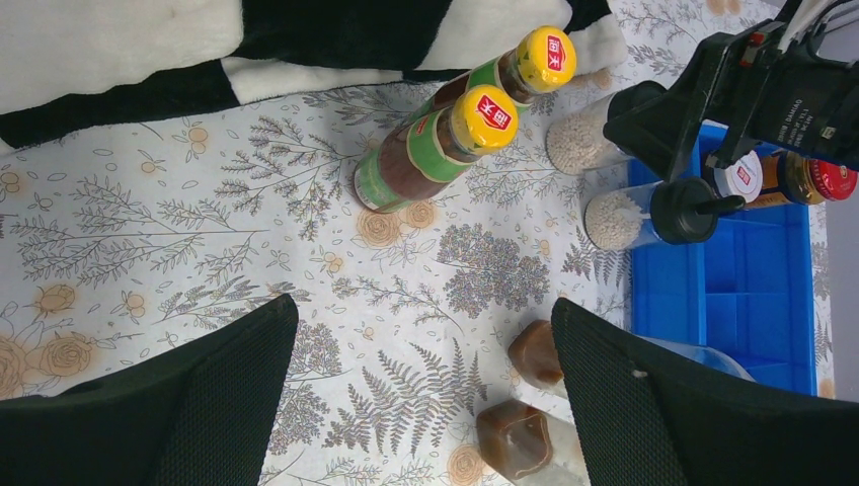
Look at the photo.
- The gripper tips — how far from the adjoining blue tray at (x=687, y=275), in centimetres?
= 38.2
